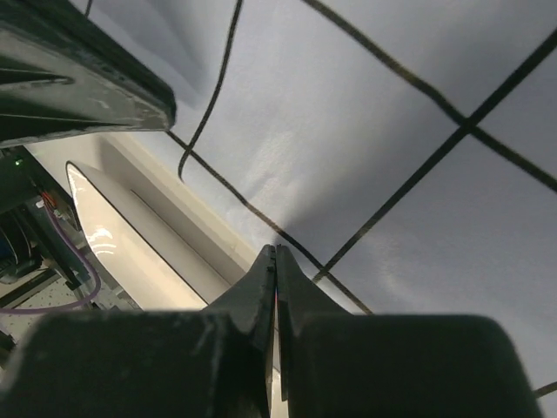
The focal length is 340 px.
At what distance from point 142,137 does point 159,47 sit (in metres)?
0.07

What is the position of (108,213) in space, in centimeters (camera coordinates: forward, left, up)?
(25.2, 12.9, -0.2)

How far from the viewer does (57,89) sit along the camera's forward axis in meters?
0.12

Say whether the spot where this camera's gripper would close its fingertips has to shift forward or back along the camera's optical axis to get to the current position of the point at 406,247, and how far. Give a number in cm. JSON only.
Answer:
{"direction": "back", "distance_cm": 2.4}

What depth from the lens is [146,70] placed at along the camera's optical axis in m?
0.13

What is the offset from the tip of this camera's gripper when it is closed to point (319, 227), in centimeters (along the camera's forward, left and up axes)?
(-0.1, -1.9, 1.1)

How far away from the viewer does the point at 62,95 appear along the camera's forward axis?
118 millimetres

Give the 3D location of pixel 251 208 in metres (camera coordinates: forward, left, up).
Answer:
(0.170, 0.014, 0.001)

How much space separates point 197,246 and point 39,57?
152 millimetres

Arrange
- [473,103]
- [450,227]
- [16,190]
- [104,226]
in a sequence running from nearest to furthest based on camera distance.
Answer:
[473,103] < [450,227] < [104,226] < [16,190]

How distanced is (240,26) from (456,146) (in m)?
0.09

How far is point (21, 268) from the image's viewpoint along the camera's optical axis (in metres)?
0.75

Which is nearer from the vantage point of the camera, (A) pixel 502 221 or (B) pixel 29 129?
(A) pixel 502 221

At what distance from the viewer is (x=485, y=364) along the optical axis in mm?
31

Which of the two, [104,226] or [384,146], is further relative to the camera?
[104,226]

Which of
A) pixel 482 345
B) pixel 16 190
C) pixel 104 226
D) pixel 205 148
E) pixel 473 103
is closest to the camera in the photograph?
pixel 482 345

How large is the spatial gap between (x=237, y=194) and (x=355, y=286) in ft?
0.24

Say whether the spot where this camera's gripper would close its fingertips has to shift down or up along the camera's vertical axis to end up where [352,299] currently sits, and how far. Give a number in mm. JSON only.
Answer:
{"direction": "down", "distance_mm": 23}

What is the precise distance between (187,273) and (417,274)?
13.9 centimetres

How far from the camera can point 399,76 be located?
97mm

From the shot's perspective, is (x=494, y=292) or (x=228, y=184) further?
(x=228, y=184)

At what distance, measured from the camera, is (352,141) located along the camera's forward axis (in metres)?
0.12

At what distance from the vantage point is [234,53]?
131 mm

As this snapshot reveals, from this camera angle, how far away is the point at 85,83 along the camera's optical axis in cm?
11.4

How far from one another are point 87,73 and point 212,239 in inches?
5.03

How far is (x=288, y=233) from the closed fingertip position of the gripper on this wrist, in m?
0.02

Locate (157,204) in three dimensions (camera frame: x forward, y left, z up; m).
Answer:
(0.245, 0.088, 0.005)
